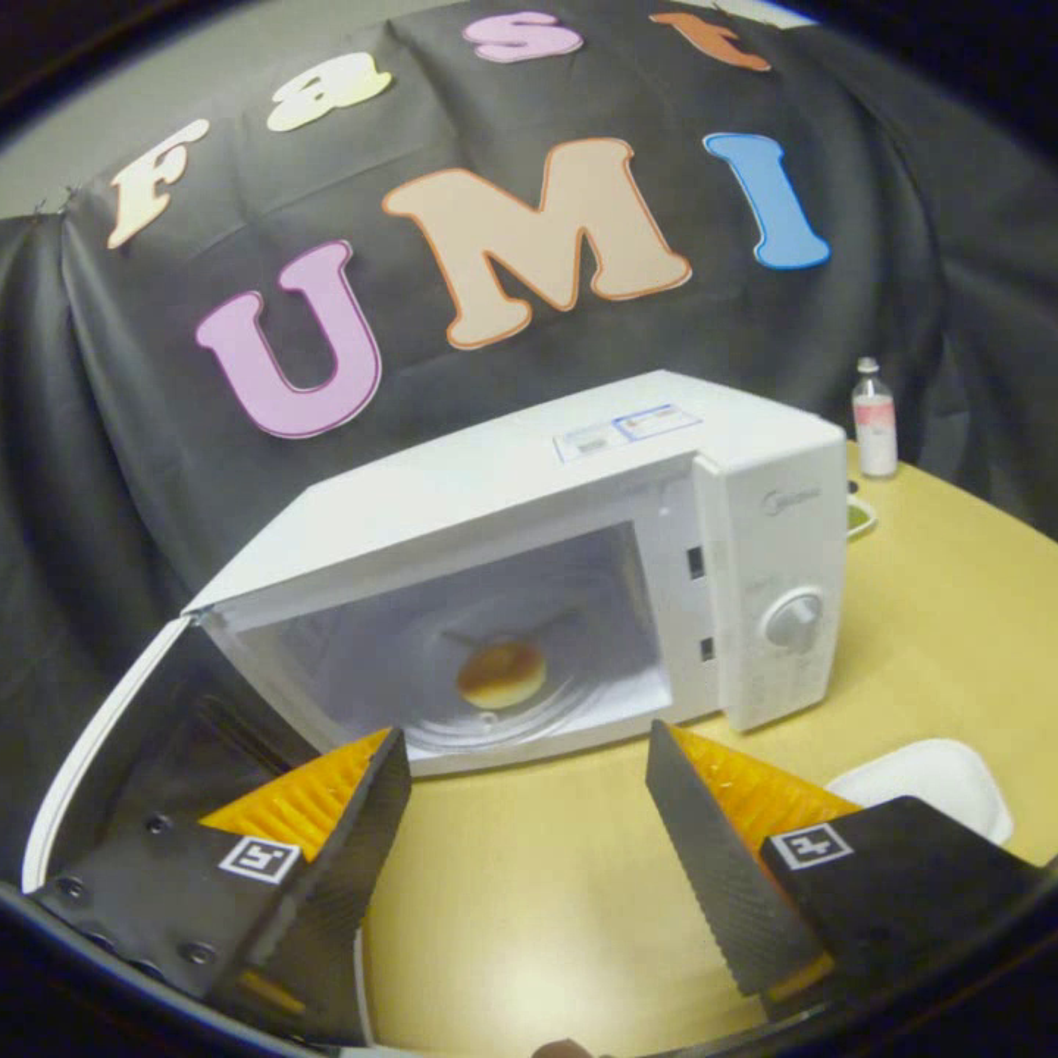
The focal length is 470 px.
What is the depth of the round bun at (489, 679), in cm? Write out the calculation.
Physical size ~ 8.2 cm
Opposite edges: (457, 690), (544, 661)
Apparent size = sqrt((544 - 457)**2 + (690 - 661)**2) = 92 px
Distance = focal length * physical size / apparent size = 470 * 8.2 / 92 = 41.9 cm
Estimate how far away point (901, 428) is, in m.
0.620
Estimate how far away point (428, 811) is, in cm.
33.1
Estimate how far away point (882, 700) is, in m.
0.268
